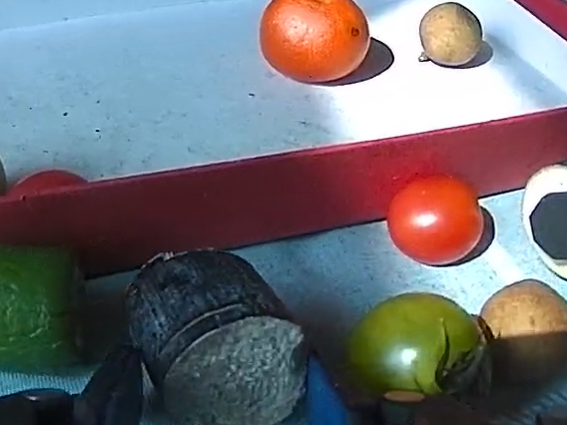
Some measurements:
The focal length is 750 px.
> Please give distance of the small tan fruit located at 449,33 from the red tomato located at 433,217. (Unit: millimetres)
132 millimetres
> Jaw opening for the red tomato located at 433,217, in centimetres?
2.8 centimetres
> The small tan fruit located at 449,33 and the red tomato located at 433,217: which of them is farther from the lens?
The small tan fruit
